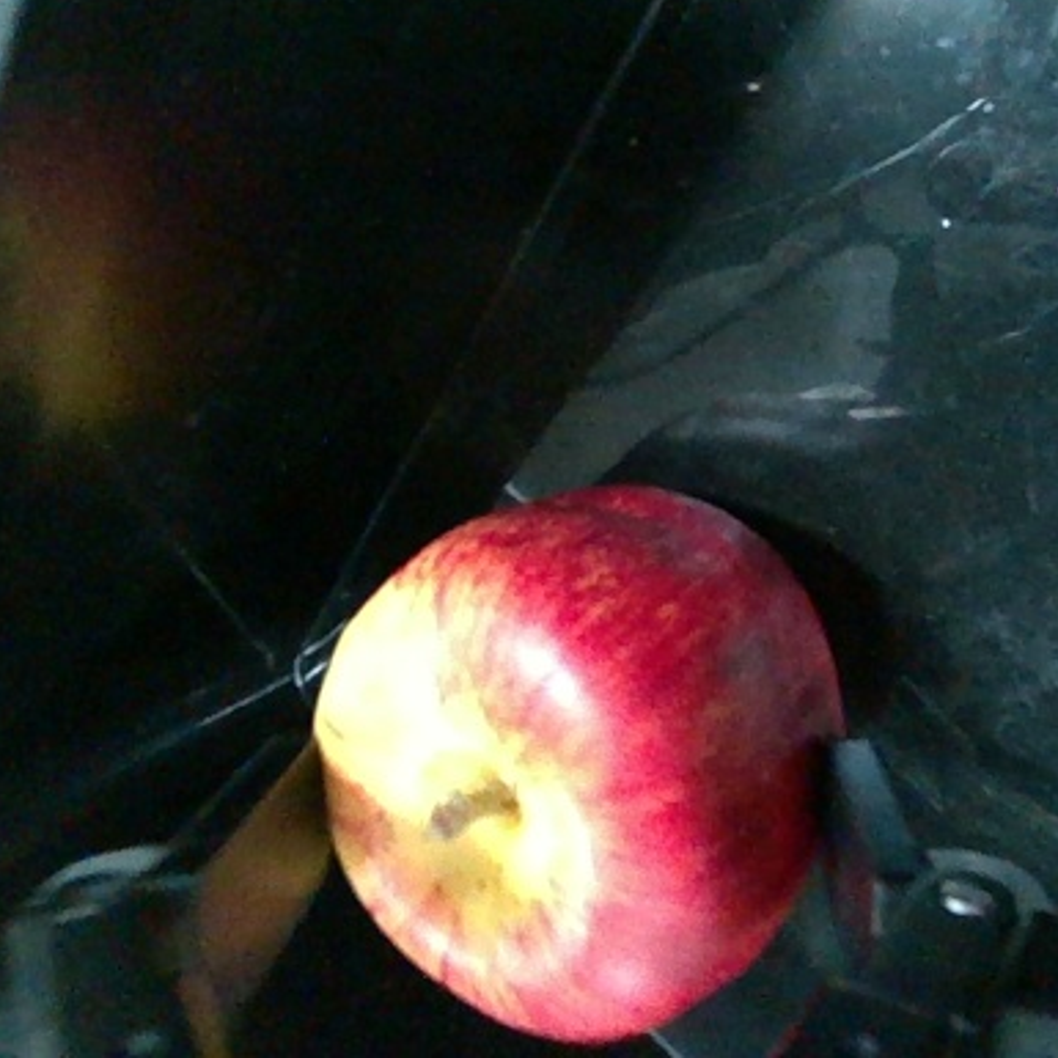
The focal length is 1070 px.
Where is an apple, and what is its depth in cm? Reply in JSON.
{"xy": [575, 740], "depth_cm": 13.0}
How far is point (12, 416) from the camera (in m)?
0.120
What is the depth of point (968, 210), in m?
0.156
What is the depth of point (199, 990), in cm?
8.9
